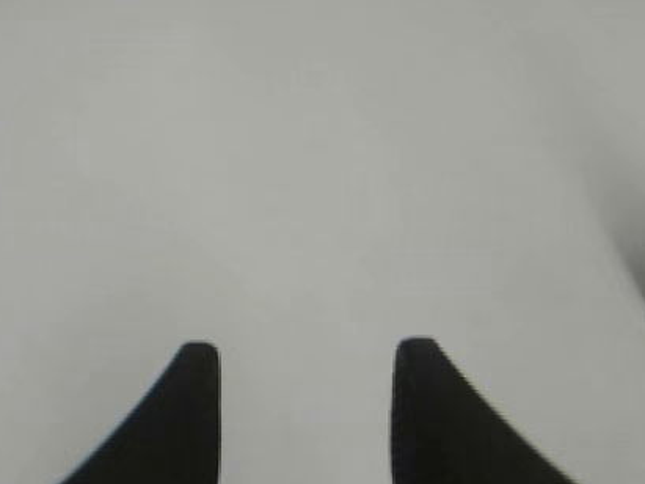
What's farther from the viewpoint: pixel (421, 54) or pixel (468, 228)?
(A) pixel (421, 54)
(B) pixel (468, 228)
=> (A) pixel (421, 54)
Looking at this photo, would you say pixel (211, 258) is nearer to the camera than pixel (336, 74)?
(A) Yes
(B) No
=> (A) Yes
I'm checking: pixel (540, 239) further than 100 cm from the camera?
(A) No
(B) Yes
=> (A) No
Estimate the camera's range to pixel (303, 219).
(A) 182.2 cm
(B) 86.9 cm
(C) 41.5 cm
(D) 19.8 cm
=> (C) 41.5 cm
